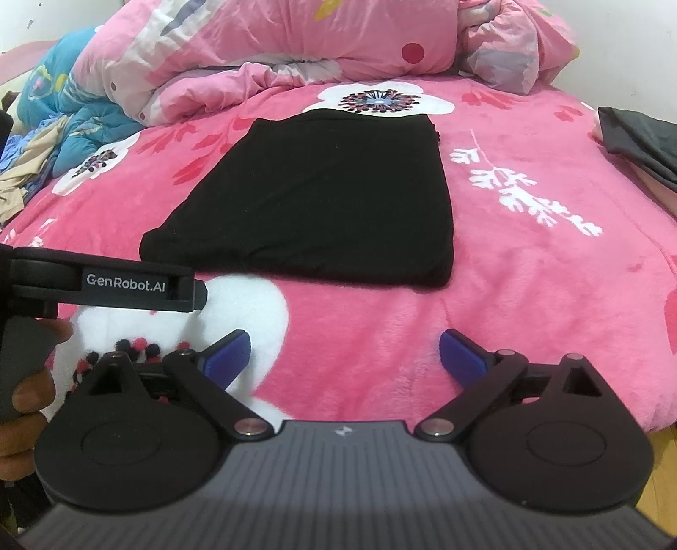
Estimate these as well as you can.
1. What's the camera depth reading for the crumpled pink duvet located at (x=305, y=46), in centimetres?
52
2. What's the camera depth reading for the spot at (x=535, y=199), in centimetres?
23
3. What's the camera depth reading for the spot at (x=238, y=188), in centimetres?
26
4. What's the camera depth reading for the spot at (x=107, y=375), in centimetres?
7
